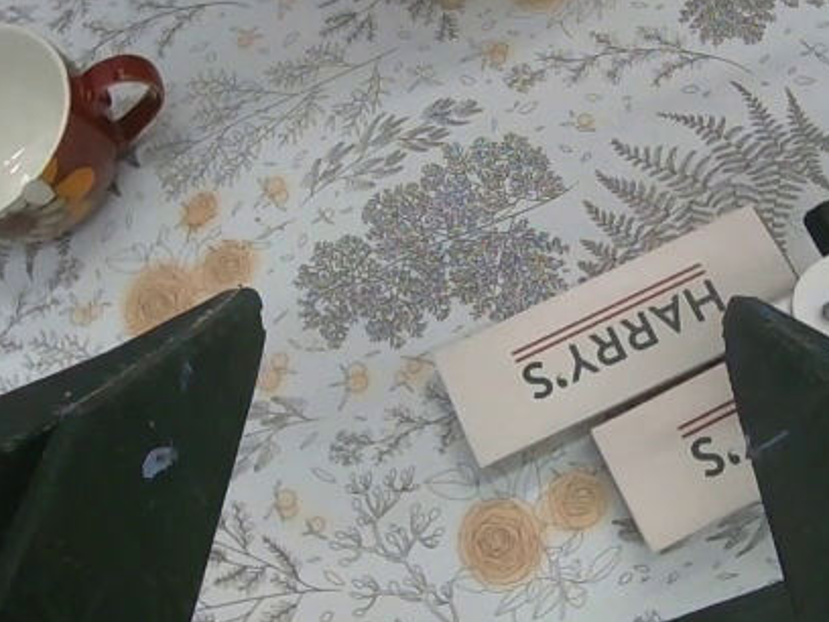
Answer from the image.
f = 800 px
Question: Which side edge of the image is the red handle close to, right or left?
Answer: left

Question: With x growing to the right, is centre_x minus the red handle's x less than zero?
Answer: no

